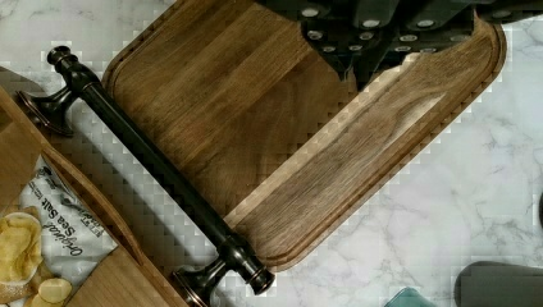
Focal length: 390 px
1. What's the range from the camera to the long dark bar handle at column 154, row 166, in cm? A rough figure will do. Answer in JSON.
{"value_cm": 36}
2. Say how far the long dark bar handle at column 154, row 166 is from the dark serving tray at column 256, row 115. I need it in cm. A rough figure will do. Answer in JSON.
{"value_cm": 13}
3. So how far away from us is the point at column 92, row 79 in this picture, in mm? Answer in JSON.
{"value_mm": 375}
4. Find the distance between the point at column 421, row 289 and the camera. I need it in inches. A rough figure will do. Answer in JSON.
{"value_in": 17}
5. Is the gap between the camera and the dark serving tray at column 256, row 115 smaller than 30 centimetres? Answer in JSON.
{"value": false}
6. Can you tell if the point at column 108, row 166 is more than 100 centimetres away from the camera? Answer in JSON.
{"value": false}
